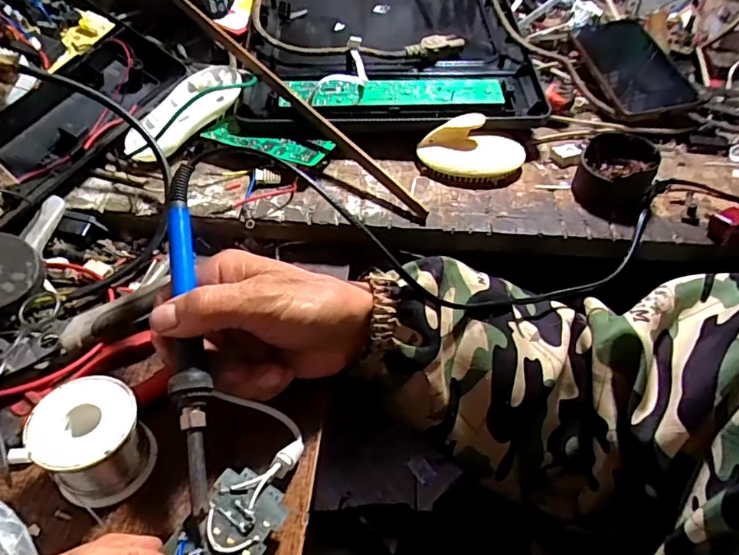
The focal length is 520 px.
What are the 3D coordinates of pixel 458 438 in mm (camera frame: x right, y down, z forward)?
(59, 108, 345)

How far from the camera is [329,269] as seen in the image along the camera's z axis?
1.384 ft

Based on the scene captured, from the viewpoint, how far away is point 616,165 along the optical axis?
44.4 cm

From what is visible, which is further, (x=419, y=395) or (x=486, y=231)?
(x=486, y=231)

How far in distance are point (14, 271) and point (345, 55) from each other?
349mm

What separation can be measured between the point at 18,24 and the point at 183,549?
453 millimetres

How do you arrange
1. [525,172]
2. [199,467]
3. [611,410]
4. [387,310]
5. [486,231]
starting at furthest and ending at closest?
1. [525,172]
2. [486,231]
3. [611,410]
4. [387,310]
5. [199,467]

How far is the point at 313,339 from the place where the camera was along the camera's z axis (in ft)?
0.98

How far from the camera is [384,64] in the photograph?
1.728 ft

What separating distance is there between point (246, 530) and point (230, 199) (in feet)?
0.84

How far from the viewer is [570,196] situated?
17.42 inches

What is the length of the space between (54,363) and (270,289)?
159mm

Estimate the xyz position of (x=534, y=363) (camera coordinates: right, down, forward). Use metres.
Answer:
(0.112, 0.059, 0.351)

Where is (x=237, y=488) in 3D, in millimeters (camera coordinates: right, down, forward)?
(-70, 112, 274)

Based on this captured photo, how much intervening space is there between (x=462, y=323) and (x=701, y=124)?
365 mm

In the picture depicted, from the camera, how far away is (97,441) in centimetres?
25.9

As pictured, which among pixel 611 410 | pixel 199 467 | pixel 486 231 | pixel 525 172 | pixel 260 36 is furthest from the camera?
pixel 260 36

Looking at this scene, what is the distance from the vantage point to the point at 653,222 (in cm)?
42.0

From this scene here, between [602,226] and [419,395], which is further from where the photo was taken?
[602,226]

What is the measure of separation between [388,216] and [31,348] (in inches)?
10.33

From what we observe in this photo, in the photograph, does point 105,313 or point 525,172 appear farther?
point 525,172

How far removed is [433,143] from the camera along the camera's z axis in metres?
0.46

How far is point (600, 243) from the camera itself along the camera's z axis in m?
0.41
